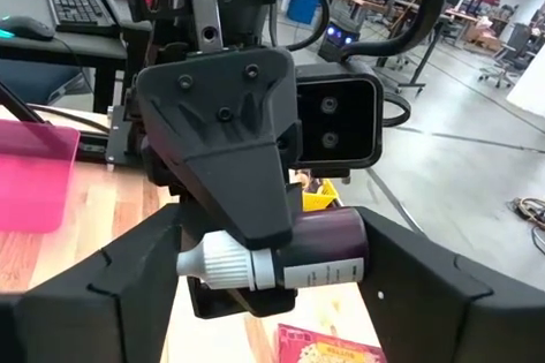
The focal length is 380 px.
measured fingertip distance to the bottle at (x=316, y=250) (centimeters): 2
